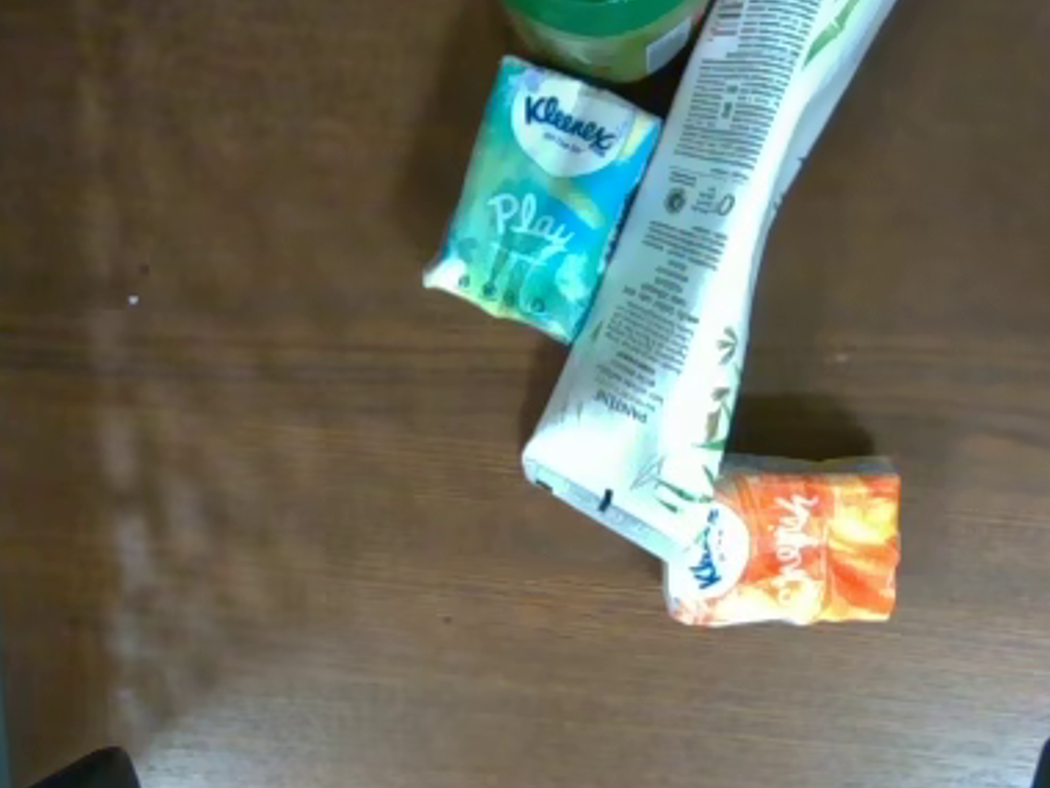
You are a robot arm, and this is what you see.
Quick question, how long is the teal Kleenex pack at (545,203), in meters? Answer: Roughly 0.075 meters.
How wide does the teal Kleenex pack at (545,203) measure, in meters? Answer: The teal Kleenex pack at (545,203): about 0.048 meters.
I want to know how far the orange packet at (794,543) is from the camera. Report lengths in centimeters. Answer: I'd say 29.0 centimeters.
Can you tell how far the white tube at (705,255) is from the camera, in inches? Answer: 10.0 inches from the camera.
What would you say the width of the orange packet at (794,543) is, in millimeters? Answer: It's about 60 millimeters across.
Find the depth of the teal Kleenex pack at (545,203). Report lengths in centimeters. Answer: Close to 26.8 centimeters.
